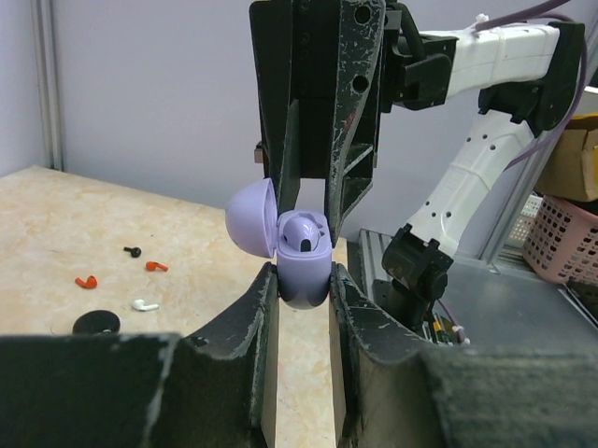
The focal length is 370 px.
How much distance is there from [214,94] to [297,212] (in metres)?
0.695

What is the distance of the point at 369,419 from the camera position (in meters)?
0.062

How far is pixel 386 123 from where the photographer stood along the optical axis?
2.483 ft

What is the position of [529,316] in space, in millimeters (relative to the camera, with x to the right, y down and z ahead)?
(418, 171, 669)

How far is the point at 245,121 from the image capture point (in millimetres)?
772

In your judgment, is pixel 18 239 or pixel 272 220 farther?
pixel 18 239

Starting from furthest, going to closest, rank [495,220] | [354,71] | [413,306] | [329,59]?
[495,220] → [413,306] → [329,59] → [354,71]

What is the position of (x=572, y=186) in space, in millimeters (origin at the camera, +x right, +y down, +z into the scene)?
(540, -77, 726)

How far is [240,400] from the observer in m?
0.063

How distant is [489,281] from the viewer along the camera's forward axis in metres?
0.763

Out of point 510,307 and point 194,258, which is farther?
point 510,307

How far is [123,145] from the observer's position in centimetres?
81.6

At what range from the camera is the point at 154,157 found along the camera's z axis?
32.37 inches

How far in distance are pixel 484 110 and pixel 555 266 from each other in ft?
1.633

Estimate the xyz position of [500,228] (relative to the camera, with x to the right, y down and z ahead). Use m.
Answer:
(0.434, 0.008, 0.800)

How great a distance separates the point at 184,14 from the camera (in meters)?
0.696

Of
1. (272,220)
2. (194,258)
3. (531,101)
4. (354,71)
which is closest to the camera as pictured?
(272,220)

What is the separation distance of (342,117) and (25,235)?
0.605m

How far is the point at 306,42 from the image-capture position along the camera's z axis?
0.628 feet

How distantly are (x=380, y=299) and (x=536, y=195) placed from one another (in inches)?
20.22

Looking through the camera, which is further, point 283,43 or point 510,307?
point 510,307

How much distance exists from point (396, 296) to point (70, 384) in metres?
0.542

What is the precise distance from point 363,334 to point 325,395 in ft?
1.273
